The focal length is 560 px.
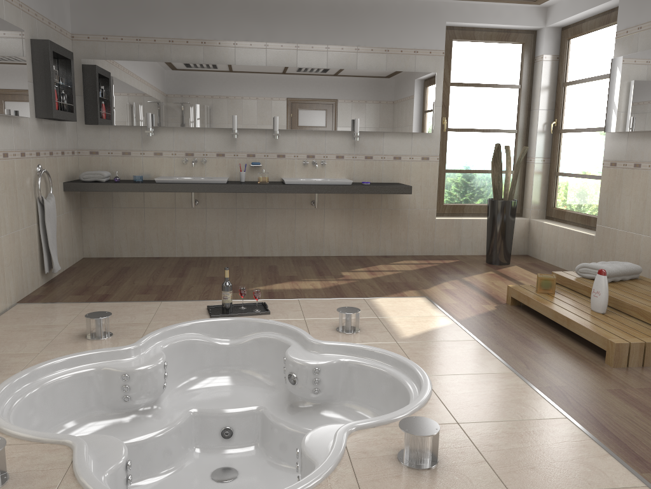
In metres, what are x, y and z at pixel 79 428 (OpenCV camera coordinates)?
(-1.29, 0.96, 2.96)

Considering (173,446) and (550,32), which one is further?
(550,32)

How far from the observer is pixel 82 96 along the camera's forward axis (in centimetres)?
539

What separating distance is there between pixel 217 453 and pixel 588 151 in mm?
4386

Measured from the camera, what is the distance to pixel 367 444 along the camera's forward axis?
2.19 m

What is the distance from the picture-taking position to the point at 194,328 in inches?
141

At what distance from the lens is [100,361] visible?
3061mm

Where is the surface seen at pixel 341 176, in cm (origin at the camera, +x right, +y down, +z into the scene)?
(17, -71, 585)

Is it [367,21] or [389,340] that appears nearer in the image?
[389,340]

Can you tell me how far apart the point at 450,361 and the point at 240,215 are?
129 inches

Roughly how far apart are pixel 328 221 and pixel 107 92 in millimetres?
2486

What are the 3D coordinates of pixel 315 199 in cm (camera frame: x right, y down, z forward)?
(-10, -44, 559)

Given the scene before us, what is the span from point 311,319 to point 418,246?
2612mm

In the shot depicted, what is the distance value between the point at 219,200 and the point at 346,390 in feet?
10.0

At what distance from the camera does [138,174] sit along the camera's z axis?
5.58 metres

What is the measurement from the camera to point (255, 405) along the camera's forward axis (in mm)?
3368

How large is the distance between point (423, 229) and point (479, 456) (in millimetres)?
4095

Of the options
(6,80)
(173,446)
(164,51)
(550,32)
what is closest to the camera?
(173,446)

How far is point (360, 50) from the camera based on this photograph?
566 cm

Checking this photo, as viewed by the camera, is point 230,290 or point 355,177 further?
point 355,177

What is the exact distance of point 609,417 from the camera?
2.45 meters

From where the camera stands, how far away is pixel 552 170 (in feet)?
19.8

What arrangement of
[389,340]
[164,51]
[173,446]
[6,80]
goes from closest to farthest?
[173,446]
[389,340]
[6,80]
[164,51]
